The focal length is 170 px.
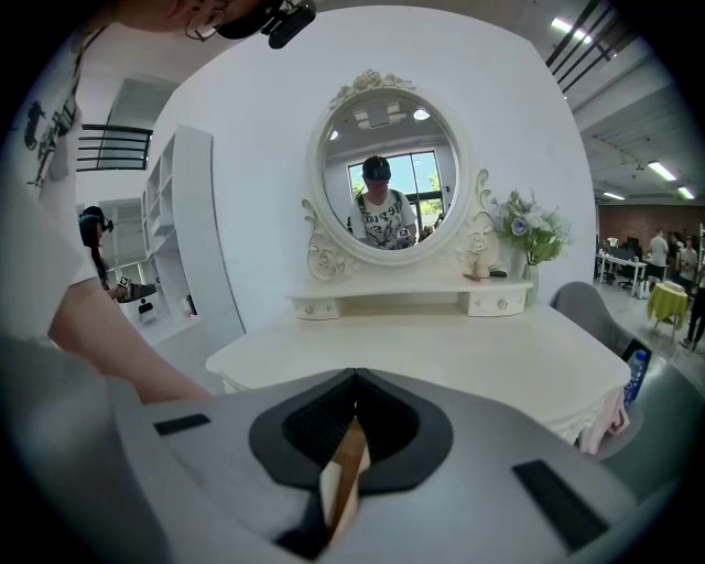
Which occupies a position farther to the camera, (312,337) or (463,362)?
(312,337)

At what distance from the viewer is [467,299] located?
1.305 ft

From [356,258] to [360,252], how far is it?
2.6 centimetres

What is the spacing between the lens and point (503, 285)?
0.332 meters

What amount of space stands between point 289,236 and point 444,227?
22.45 inches

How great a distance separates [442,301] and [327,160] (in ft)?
2.053

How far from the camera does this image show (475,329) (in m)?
0.339

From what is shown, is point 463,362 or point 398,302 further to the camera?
point 398,302

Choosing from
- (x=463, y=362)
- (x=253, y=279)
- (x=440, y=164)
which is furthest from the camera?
(x=253, y=279)

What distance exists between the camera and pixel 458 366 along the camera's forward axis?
253 mm

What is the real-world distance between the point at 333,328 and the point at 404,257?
0.309 meters

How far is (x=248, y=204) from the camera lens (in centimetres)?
67.9

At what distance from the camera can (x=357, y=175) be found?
1.657 feet

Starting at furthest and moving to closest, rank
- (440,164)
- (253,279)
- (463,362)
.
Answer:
(253,279)
(440,164)
(463,362)

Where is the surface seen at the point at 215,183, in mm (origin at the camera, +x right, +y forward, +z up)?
(-825, 735, 599)

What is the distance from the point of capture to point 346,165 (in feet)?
1.651

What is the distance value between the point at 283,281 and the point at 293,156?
1.722ft

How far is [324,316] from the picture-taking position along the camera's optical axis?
0.525 metres

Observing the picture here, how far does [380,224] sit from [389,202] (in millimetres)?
78

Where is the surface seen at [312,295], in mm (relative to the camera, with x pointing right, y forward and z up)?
(-127, 505, -38)

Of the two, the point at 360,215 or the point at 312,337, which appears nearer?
the point at 312,337

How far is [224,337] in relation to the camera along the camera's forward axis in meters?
0.832

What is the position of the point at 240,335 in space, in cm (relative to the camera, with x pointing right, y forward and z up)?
(-73.8, 94.5, -34.0)
